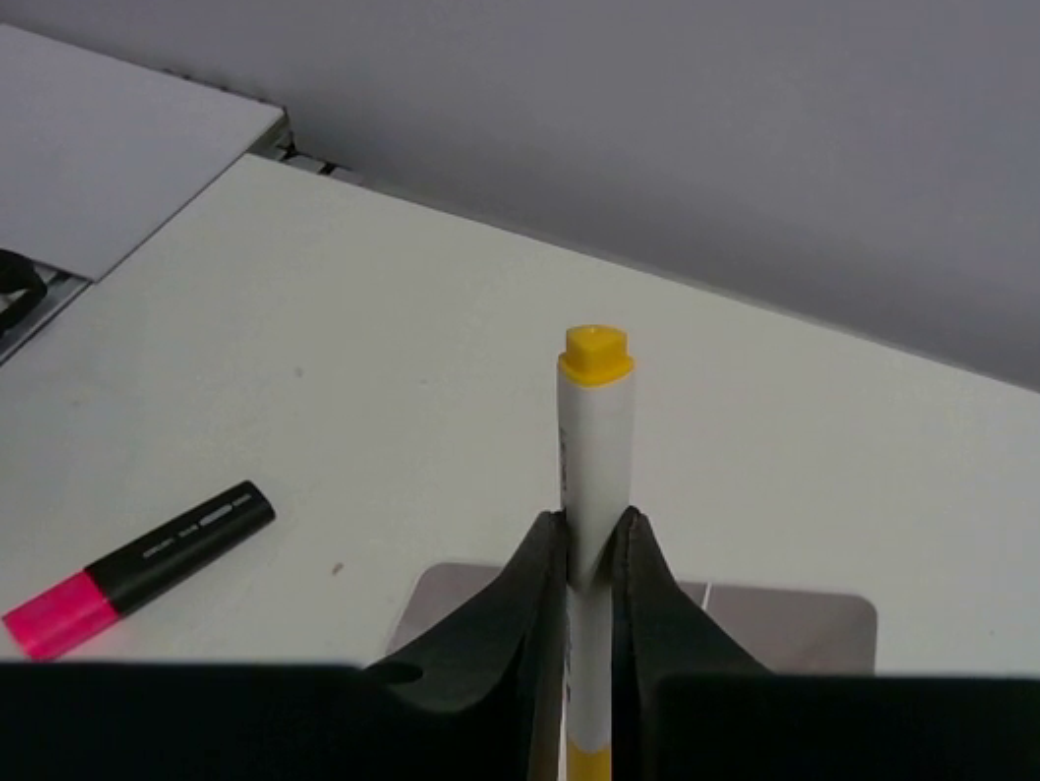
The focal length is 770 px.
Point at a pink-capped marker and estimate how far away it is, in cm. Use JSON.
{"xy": [85, 602], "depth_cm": 30.7}
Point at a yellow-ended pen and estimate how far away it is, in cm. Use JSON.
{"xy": [596, 366], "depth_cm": 12.2}
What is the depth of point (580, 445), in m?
0.129
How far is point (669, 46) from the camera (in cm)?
42.8
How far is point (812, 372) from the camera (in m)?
0.461
